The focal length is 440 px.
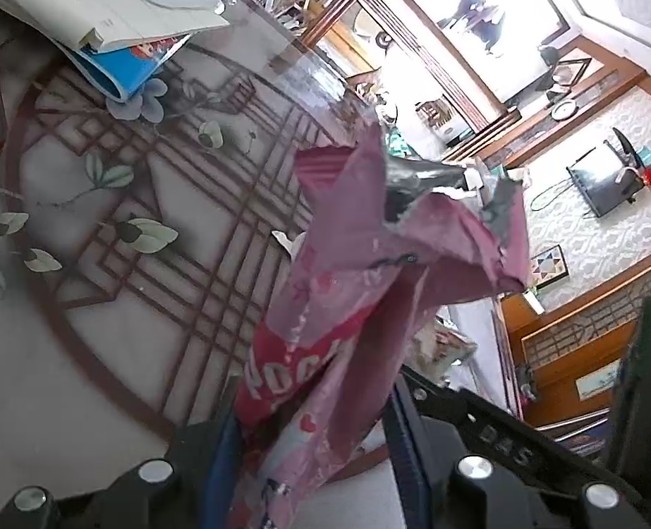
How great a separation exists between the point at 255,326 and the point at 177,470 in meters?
0.209

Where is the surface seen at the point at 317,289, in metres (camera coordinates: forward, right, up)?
(0.082, -0.001, -0.005)

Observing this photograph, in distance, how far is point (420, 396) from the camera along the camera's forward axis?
182 mm

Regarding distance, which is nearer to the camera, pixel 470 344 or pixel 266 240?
pixel 470 344

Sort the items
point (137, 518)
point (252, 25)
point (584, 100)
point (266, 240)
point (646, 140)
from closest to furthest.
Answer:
point (137, 518) < point (266, 240) < point (252, 25) < point (646, 140) < point (584, 100)

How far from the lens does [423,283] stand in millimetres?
85

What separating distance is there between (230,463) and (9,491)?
0.125 metres

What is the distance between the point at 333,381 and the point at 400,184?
44mm

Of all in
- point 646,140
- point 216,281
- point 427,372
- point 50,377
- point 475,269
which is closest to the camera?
point 475,269

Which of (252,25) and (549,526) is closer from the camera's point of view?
(549,526)

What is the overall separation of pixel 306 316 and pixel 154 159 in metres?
0.251

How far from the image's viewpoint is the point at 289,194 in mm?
395

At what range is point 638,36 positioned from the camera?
9.202ft

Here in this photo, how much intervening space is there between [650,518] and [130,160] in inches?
13.30

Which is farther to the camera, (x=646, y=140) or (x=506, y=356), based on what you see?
(x=646, y=140)

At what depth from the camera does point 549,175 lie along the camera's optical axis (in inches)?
140.73

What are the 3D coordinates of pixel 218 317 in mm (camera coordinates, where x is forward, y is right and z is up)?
(261, -66, -33)

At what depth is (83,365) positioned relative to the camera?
0.181 meters

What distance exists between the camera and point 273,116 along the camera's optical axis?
45.5 cm

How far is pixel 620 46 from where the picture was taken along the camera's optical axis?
3.345 meters

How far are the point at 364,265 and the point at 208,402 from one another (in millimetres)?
177

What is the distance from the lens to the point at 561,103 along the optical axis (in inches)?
153.26

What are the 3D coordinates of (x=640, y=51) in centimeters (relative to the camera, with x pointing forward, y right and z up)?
(296.7, 300.8, 206.8)
